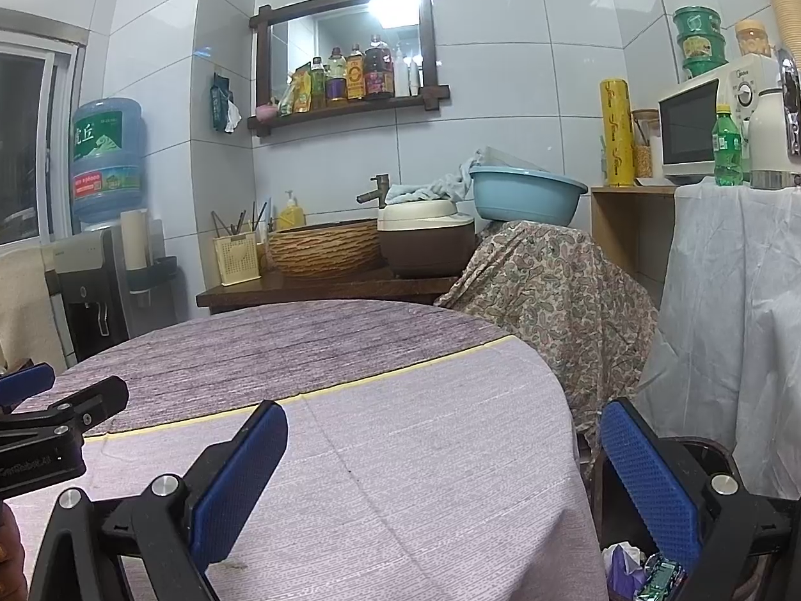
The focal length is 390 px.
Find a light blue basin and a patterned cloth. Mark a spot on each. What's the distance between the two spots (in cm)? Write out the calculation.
Light blue basin: at (505, 192), depth ≈ 103.4 cm
Patterned cloth: at (544, 282), depth ≈ 96.7 cm
Gap in the image plane ≈ 25.9 cm
Depth gap = 103.4 − 96.7 = 6.7 cm
Total distance = √(gap in the image plane² + depth gap²) = √(25.9² + 6.7²) = 26.8 cm
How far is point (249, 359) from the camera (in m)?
0.517
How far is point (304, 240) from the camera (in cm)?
103.1
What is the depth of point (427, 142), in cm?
136.8
